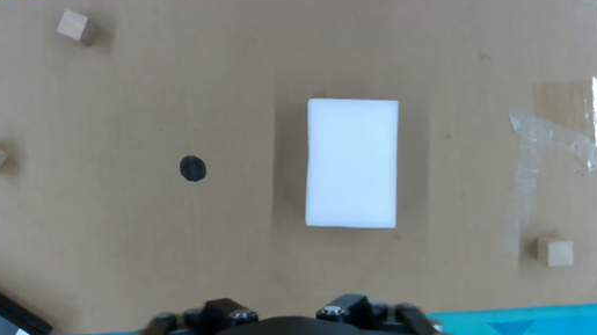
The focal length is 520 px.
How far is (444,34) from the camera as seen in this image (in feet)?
1.451

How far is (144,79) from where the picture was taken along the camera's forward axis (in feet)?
1.436

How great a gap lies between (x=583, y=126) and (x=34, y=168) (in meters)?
0.461

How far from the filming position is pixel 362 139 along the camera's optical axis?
409mm

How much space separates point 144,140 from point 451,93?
261 mm

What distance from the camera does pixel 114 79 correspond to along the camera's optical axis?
0.437 meters

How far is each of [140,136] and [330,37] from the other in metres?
0.180

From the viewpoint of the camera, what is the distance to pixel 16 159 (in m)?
0.436

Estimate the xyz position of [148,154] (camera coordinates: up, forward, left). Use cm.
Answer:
(1.1, 43.8, 12.6)

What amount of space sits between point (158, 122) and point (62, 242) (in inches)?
5.09

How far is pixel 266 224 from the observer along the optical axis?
1.445 ft

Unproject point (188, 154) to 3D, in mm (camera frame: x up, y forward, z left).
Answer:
(11, 439, 93)

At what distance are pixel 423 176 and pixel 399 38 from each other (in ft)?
0.386

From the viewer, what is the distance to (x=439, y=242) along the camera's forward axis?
44.3 centimetres

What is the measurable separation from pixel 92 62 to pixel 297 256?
0.237m

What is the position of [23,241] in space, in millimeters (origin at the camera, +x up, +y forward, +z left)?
(-62, 437, 230)

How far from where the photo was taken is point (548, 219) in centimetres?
44.4

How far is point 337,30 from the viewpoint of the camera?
17.36 inches
